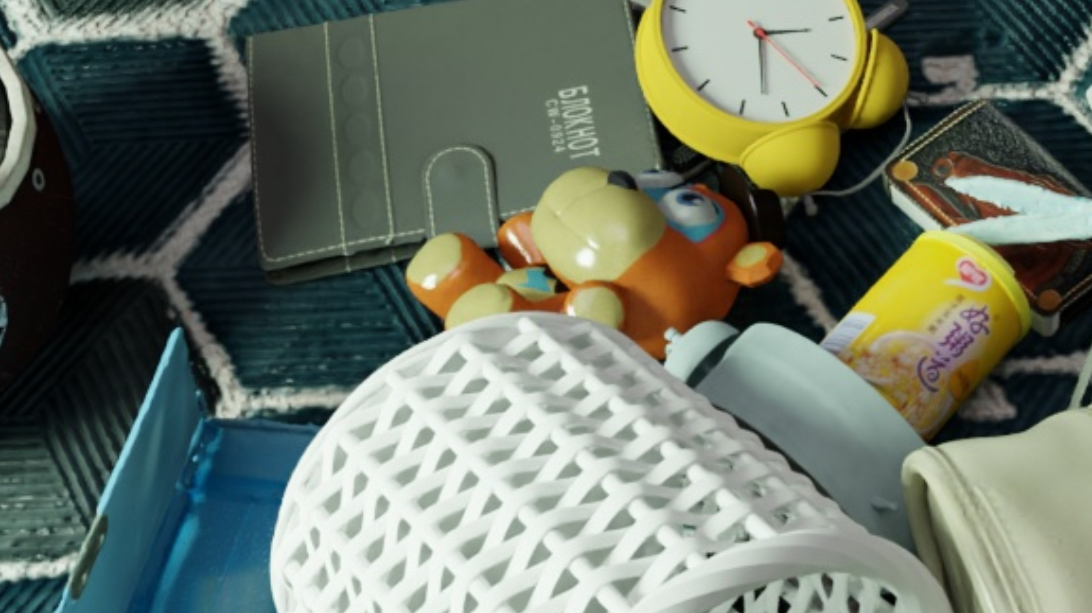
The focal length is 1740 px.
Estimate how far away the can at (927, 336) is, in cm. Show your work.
Edges: (1000, 255), (876, 390)
Physical size ≈ 8.3 cm
Size in pixels = √((1000 - 876)² + (390 - 255)²) = 183 px
Depth = focal length × physical size / size in pixels = 1740 × 8.3 / 183 = 78.9 cm
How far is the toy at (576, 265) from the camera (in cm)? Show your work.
Edges: (433, 236), (763, 284)
Physical size ≈ 15.5 cm
Size in pixels = √((763 - 433)² + (284 - 236)²) = 333 px
Depth = focal length × physical size / size in pixels = 1740 × 15.5 / 333 = 81.0 cm
